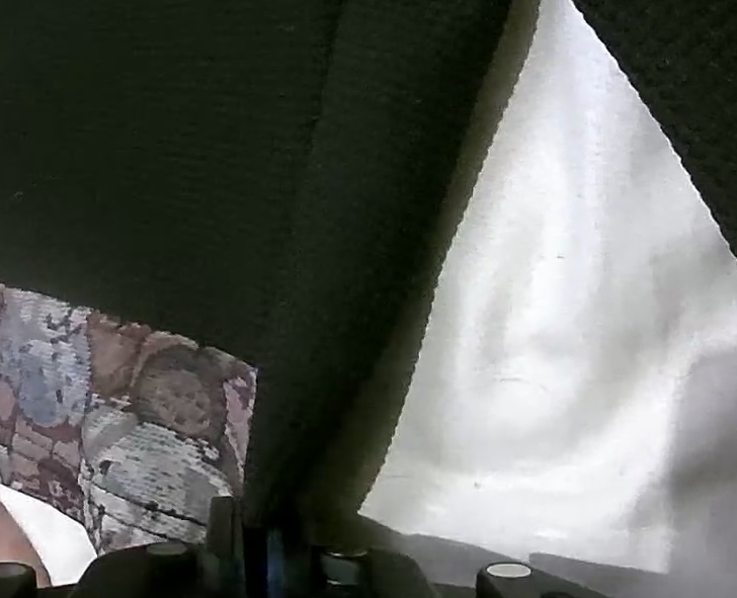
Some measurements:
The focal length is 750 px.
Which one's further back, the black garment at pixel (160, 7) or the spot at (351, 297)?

black garment at pixel (160, 7)

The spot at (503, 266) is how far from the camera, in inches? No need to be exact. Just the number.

5

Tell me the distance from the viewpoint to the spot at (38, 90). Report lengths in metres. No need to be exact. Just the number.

0.17

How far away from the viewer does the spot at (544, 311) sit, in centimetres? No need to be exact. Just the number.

12

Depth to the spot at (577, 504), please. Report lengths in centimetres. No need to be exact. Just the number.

12

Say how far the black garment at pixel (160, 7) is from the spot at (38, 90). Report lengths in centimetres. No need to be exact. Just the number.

5

